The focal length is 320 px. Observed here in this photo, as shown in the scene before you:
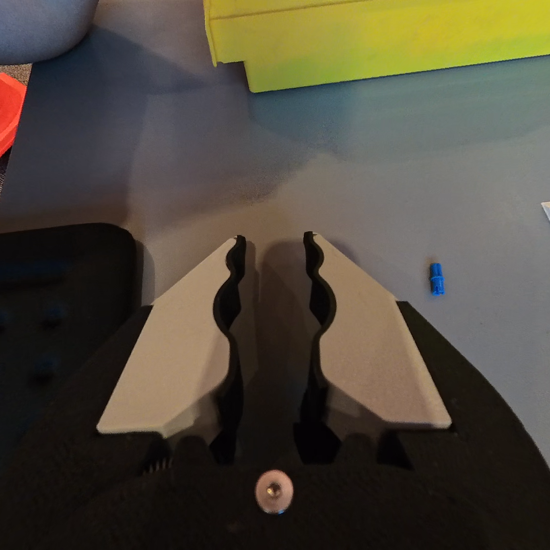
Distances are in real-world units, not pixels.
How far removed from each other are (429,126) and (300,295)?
132 mm

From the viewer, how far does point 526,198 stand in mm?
171

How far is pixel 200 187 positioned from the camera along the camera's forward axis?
182mm

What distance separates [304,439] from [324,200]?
0.117 metres

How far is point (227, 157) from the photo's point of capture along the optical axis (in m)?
0.189

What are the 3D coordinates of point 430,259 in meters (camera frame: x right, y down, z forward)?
(0.079, -0.008, 0.162)

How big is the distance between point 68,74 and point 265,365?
0.765 ft

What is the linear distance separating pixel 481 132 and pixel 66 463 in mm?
237

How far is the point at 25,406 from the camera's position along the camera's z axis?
125 mm

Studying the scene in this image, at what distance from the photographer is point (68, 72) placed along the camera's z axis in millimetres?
218

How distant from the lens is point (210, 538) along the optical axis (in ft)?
0.153

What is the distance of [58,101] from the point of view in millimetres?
209

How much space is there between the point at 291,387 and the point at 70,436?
0.311ft

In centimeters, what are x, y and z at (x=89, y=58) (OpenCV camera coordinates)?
(-12.8, -15.1, 22.3)

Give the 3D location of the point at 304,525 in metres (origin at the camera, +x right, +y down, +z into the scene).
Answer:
(0.004, 0.036, 0.048)

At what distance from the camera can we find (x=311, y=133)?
0.633ft

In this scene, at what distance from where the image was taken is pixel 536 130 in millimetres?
187
